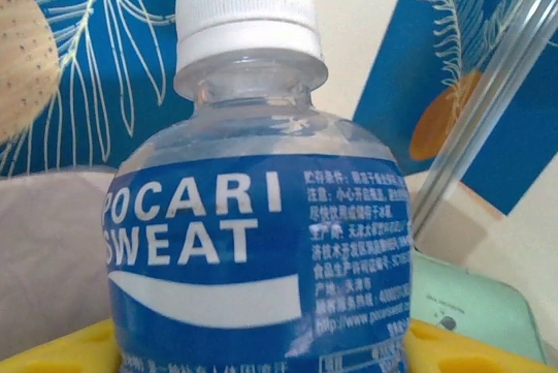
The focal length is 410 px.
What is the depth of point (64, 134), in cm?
33.9
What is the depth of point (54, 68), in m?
0.30
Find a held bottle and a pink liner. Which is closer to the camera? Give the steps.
Held bottle: at (255, 251), depth ≈ 5.9 cm
Pink liner: at (8, 251), depth ≈ 28.8 cm
Compare the depths: 5.9 < 28.8
Closer to the camera: held bottle
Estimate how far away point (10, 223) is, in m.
0.28
